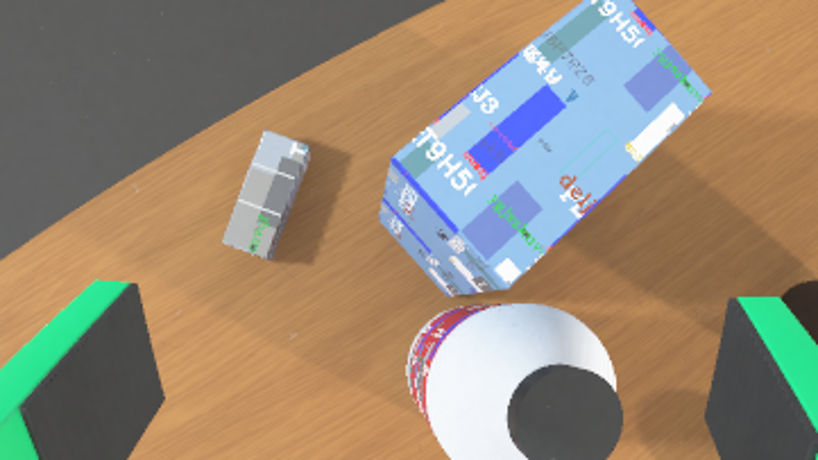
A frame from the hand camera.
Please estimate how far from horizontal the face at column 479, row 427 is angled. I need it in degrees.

59

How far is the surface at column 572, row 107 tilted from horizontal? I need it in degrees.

0

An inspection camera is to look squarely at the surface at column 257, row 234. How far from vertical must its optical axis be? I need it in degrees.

0

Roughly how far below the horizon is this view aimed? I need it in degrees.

82

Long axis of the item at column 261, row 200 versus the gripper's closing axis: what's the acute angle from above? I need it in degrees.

73

